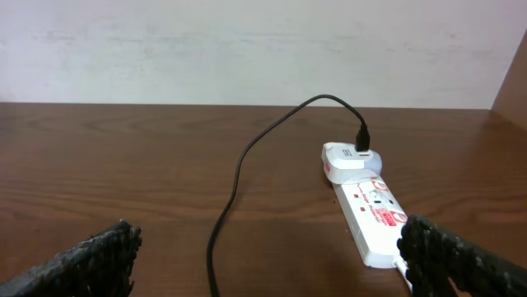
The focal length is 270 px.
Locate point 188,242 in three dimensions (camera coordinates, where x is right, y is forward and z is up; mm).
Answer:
(-79, 289, -104)

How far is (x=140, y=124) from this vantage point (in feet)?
1.728

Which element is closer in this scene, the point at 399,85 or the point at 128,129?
the point at 128,129

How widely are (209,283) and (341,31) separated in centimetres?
51.7

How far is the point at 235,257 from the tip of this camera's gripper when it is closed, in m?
0.199

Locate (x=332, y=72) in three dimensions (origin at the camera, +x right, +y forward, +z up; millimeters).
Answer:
(159, 590, 164)

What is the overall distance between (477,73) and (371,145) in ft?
1.143

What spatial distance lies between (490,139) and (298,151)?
0.389 m

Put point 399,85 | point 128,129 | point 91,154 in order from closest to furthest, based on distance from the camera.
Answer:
point 91,154
point 128,129
point 399,85

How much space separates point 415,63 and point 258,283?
1.873 ft

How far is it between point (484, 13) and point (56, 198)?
812 millimetres

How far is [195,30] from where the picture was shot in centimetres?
53.5

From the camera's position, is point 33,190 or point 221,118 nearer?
point 33,190

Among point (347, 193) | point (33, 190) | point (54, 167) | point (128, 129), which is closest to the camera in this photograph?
point (347, 193)

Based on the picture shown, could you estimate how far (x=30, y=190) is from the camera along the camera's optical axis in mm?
354

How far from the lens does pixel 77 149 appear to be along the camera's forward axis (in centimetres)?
44.3

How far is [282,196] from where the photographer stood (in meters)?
0.357

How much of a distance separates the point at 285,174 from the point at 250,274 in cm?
16.8

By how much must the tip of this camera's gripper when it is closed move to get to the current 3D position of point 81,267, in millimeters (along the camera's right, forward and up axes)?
(-46, -26, 4)

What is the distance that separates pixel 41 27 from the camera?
1.719 ft

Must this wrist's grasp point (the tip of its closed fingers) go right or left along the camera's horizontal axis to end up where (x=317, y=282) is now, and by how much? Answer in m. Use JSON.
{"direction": "right", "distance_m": 0.054}

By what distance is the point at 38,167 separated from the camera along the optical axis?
0.398 m

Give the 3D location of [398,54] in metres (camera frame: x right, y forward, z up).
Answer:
(0.296, 0.573, 0.200)

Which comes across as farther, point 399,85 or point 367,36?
point 399,85

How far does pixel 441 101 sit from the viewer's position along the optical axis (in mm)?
631

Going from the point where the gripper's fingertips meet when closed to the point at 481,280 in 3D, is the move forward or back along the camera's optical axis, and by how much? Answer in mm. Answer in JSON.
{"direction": "back", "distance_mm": 35}

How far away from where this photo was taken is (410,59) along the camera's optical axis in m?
0.578
